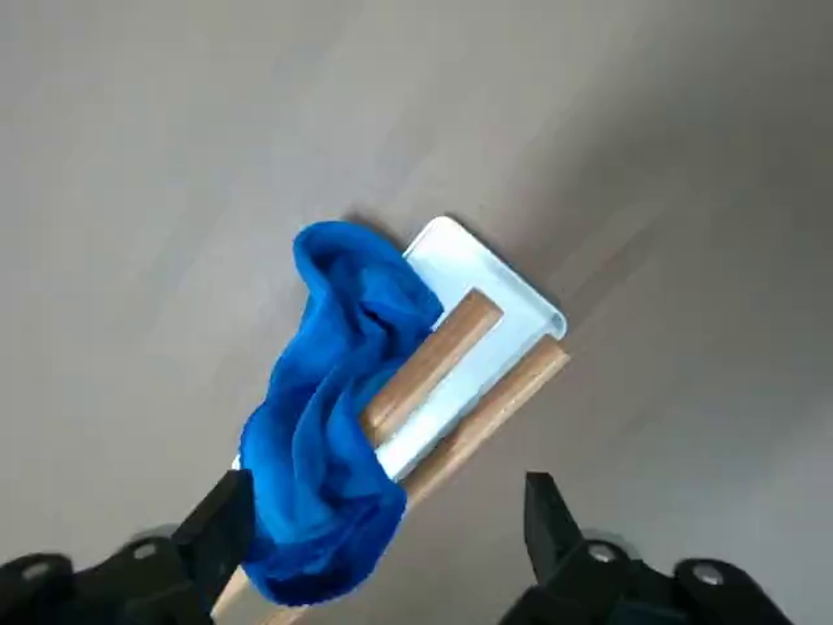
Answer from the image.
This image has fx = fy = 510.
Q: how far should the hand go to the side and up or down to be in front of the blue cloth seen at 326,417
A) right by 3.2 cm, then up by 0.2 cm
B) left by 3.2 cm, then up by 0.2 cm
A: B) left by 3.2 cm, then up by 0.2 cm
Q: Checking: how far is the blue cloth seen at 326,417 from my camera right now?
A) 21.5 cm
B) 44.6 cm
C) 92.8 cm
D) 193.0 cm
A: A) 21.5 cm
